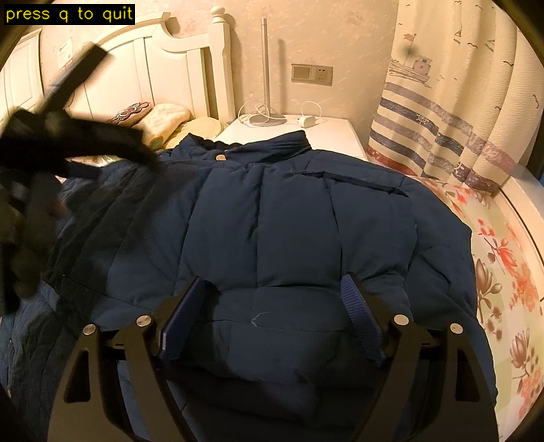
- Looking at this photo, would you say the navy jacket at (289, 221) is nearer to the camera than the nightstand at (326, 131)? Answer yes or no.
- Yes
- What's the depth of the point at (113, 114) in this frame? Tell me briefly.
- Depth: 86.3 cm.
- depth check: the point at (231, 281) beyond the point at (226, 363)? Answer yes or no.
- Yes
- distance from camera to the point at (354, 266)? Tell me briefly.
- Roughly 11.4 cm.
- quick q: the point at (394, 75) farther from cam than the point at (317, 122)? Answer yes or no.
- No
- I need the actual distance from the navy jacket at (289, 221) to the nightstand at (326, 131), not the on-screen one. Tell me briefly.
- Just about 68.4 cm.
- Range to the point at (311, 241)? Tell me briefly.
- Close to 12.2 cm.
